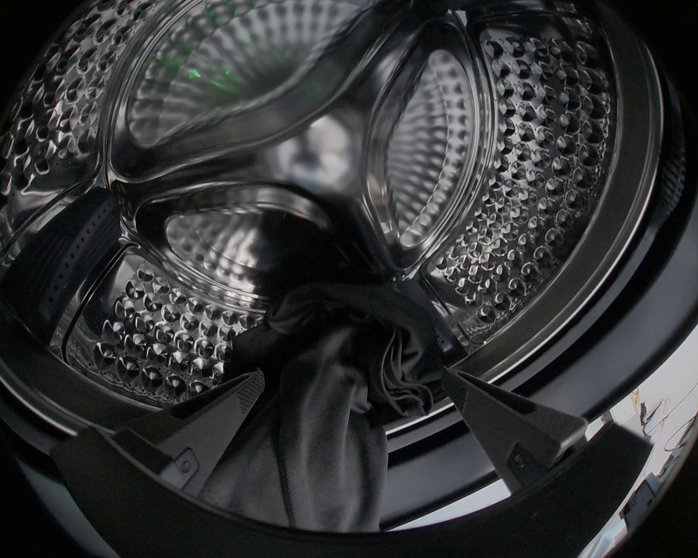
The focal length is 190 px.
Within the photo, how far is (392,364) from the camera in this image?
5.15 inches

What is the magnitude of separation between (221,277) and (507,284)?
1.368 feet

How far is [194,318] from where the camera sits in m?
0.210

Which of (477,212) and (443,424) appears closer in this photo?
(443,424)

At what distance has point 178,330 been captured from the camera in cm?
17.9

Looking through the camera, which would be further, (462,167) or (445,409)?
(462,167)

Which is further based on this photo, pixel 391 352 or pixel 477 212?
pixel 477 212

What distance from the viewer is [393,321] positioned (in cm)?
14.3

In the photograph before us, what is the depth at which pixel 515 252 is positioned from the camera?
0.681 feet

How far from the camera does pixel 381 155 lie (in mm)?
179

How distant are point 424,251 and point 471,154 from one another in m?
0.191

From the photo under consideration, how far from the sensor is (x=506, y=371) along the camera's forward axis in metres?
0.117

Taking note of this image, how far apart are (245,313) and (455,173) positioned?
1.412ft

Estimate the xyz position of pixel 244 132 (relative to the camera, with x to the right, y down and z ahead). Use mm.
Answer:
(-95, -134, 133)

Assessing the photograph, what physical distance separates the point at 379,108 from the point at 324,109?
54 millimetres

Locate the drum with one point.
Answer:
(545, 146)

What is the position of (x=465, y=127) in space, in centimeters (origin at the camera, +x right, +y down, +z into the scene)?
(18.6, -24.1, 22.0)

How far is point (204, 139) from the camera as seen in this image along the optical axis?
5.09 inches

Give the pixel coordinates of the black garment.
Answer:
[328, 436]
